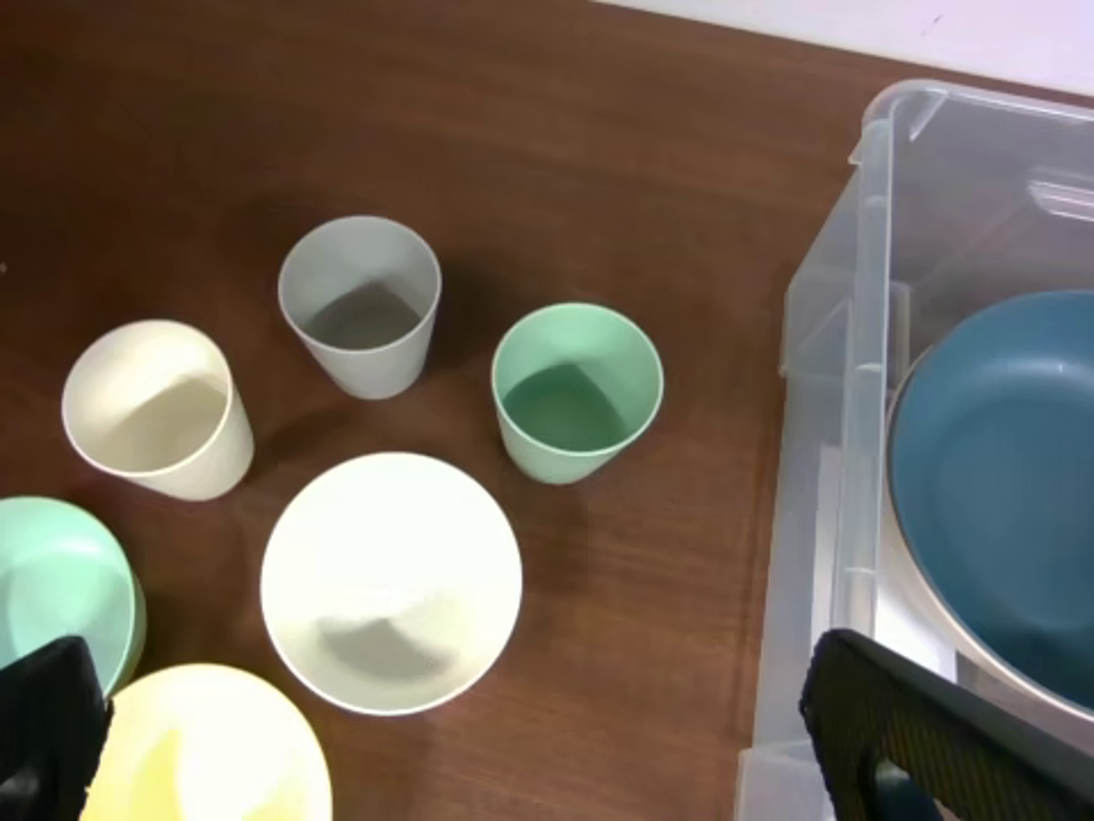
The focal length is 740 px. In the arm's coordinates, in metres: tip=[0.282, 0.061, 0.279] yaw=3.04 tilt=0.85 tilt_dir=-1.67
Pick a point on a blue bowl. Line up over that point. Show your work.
Blue bowl: pixel (1040, 434)
Where the gripper would land: (457, 711)
Offset right in the image ≈ 0.319 m
Offset up in the image ≈ 0.143 m
Image right, in the arm's axes = (cos(yaw), sin(yaw)) = (cos(3.04), sin(3.04)) = (-0.995, 0.101)
Image up, in the arm's axes = (-sin(yaw), cos(yaw)) = (-0.101, -0.995)
Move = offset right * image right + offset up * image up = 0.319 * (-0.995, 0.101) + 0.143 * (-0.101, -0.995) = (-0.332, -0.110) m
Goal = tip + move = (0.282, 0.061) + (-0.332, -0.110) = (-0.050, -0.049) m
Length of the move = sqrt((-0.332)^2 + (-0.110)^2) = 0.350 m
Lined up before moving (within 0.02 m)? 0.350 >= 0.02, so no
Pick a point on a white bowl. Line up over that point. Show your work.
White bowl: pixel (393, 562)
Where the gripper would land: (457, 711)
Offset right in the image ≈ -0.035 m
Offset up in the image ≈ 0.073 m
Image right, in the arm's axes = (cos(yaw), sin(yaw)) = (cos(3.04), sin(3.04)) = (-0.995, 0.101)
Image up, in the arm's axes = (-sin(yaw), cos(yaw)) = (-0.101, -0.995)
Move = offset right * image right + offset up * image up = -0.035 * (-0.995, 0.101) + 0.073 * (-0.101, -0.995) = (0.027, -0.076) m
Goal = tip + move = (0.282, 0.061) + (0.027, -0.076) = (0.309, -0.015) m
Length of the move = sqrt(0.027^2 + (-0.076)^2) = 0.081 m
Lined up before moving (within 0.02 m)? 0.081 >= 0.02, so no
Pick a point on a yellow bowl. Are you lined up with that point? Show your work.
Yellow bowl: pixel (210, 756)
Where the gripper would land: (457, 711)
Offset right in the image ≈ -0.119 m
Offset up in the image ≈ -0.021 m
Image right, in the arm's axes = (cos(yaw), sin(yaw)) = (cos(3.04), sin(3.04)) = (-0.995, 0.101)
Image up, in the arm's axes = (-sin(yaw), cos(yaw)) = (-0.101, -0.995)
Move = offset right * image right + offset up * image up = -0.119 * (-0.995, 0.101) + (-0.021) * (-0.101, -0.995) = (0.121, 0.009) m
Goal = tip + move = (0.282, 0.061) + (0.121, 0.009) = (0.403, 0.070) m
Length of the move = sqrt(0.121^2 + 0.009^2) = 0.121 m
Lined up (within 0.02 m)? 0.121 >= 0.02, so no
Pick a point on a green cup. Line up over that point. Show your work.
Green cup: pixel (580, 366)
Where the gripper would land: (457, 711)
Offset right in the image ≈ 0.063 m
Offset up in the image ≈ 0.172 m
Image right, in the arm's axes = (cos(yaw), sin(yaw)) = (cos(3.04), sin(3.04)) = (-0.995, 0.101)
Image up, in the arm's axes = (-sin(yaw), cos(yaw)) = (-0.101, -0.995)
Move = offset right * image right + offset up * image up = 0.063 * (-0.995, 0.101) + 0.172 * (-0.101, -0.995) = (-0.080, -0.165) m
Goal = tip + move = (0.282, 0.061) + (-0.080, -0.165) = (0.202, -0.104) m
Length of the move = sqrt((-0.080)^2 + (-0.165)^2) = 0.183 m
Lined up before moving (within 0.02 m)? 0.183 >= 0.02, so no
